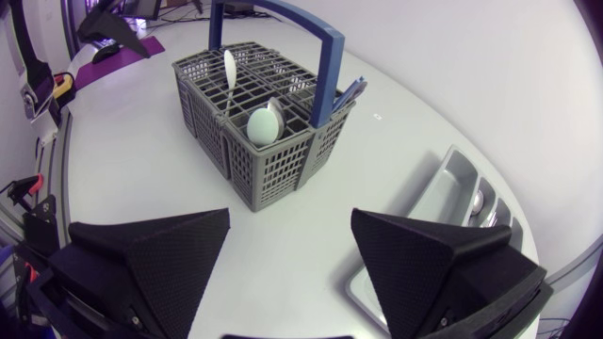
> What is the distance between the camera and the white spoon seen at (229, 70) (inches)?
about 8 inches
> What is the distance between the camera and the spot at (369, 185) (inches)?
about 13 inches
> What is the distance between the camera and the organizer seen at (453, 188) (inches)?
about 14 inches
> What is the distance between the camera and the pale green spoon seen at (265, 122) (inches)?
about 6 inches
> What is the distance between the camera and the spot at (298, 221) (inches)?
about 10 inches
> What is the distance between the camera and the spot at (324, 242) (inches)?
about 10 inches
